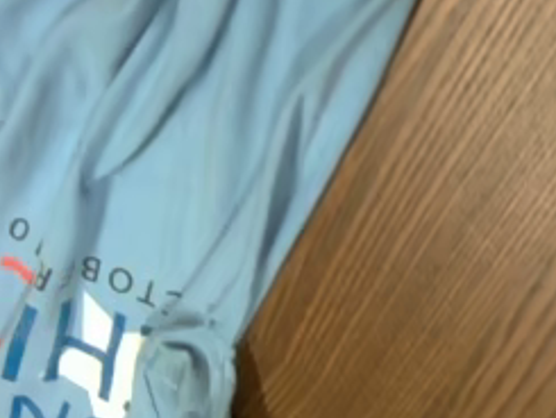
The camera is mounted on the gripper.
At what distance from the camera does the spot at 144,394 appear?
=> 40.7 centimetres.
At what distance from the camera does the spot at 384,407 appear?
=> 34.9 centimetres.
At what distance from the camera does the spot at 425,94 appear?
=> 30.6 centimetres.
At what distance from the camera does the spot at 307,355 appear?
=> 36.3 centimetres.
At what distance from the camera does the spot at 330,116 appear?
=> 32.2 centimetres.
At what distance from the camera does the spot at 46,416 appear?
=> 45.4 centimetres.
